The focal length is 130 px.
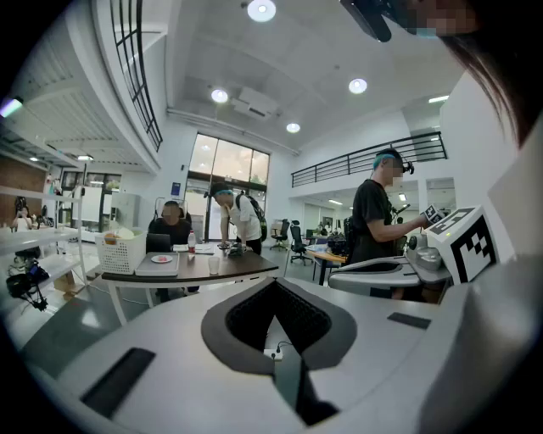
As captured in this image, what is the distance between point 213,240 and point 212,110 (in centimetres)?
490.2

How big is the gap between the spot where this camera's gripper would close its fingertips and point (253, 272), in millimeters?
830

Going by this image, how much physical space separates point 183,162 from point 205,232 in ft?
8.450

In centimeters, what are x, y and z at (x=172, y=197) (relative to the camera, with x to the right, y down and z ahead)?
(-317.7, -54.2, 345.1)

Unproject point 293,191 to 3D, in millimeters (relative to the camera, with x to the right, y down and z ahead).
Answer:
(1000, -1089, 5946)

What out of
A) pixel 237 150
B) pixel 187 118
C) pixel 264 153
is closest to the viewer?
pixel 187 118

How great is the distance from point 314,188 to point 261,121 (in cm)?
349.9

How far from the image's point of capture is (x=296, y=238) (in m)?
3.141

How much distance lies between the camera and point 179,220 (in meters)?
1.333

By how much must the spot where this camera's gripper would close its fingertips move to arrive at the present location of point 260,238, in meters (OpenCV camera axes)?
(-0.173, 0.253, 1.522)

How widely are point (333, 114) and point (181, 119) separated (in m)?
5.419

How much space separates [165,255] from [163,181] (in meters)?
3.891

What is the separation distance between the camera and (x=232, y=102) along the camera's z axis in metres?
3.414

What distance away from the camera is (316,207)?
6.219 m

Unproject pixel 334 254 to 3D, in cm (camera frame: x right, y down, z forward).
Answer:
(75.9, 49.0, 144.7)

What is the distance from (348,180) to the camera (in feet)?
12.761

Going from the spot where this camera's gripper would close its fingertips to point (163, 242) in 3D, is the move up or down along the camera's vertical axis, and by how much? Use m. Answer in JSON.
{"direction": "down", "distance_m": 0.168}

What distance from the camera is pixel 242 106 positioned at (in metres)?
3.591

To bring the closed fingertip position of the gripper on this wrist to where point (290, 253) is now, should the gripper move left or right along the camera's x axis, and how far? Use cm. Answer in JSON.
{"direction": "right", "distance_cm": 58.0}

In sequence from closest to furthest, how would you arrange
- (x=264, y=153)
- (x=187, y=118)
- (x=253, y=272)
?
(x=253, y=272), (x=187, y=118), (x=264, y=153)

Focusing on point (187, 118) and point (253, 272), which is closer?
point (253, 272)

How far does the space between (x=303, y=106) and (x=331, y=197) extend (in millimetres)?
3687

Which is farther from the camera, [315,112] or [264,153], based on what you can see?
[264,153]

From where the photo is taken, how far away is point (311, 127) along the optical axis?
4.527m

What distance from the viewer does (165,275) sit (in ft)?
1.812

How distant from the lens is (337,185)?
13.876 ft
